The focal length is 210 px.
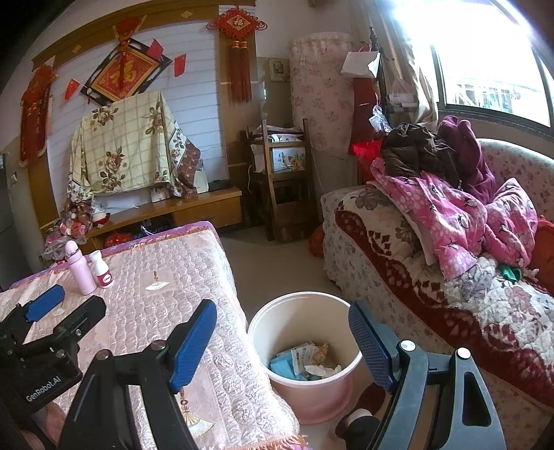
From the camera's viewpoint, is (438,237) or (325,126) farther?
(325,126)

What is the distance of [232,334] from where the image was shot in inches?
13.35

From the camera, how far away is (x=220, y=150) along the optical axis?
166.7 cm

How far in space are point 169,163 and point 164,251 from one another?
1.075m

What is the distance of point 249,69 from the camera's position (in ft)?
4.618

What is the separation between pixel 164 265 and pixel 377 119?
129.2 centimetres

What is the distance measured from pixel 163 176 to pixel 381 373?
166.4 centimetres

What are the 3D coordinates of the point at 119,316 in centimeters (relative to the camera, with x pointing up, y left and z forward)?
(-16.9, 37.3, 36.6)

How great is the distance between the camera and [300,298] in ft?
1.772

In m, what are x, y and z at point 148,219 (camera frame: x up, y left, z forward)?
(0.190, 1.036, 1.439)

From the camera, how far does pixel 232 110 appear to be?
5.105 feet

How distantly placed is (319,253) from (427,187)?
2.898 feet

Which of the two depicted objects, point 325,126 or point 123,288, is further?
point 325,126

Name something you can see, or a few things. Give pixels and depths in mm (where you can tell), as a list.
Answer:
- trash (304,360): 524 mm
- pink bucket (304,390)

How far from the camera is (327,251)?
3.531ft

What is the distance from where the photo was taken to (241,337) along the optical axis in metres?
0.335

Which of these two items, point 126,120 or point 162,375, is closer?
point 162,375

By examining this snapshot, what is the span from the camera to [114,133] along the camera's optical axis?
109.7cm
